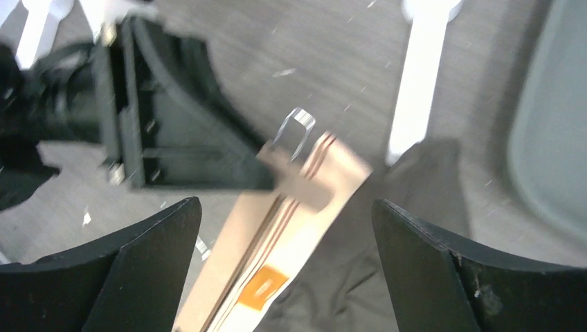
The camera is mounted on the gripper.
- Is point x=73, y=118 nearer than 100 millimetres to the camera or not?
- no
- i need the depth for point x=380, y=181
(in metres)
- approximately 0.298 metres
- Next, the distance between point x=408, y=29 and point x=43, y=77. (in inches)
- approximately 12.9 inches
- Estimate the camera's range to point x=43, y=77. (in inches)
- approximately 7.6 inches
